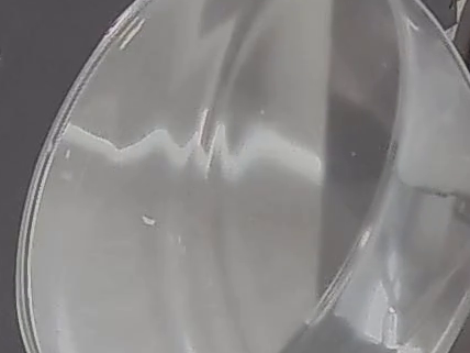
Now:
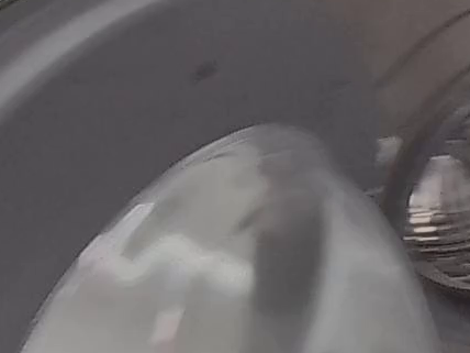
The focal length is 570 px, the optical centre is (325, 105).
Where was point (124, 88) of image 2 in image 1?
out of view
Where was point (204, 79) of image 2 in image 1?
out of view
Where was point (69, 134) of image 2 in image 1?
out of view
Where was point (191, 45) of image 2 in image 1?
out of view
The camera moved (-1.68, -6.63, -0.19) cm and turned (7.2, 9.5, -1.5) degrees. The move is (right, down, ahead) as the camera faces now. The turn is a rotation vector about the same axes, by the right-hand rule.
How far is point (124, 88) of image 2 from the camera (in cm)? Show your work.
In image 1: out of view, so can't triangulate
Depth by eye ≈ 18.2 cm
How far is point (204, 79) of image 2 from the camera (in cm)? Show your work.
In image 1: out of view, so can't triangulate
Depth by eye ≈ 21.7 cm
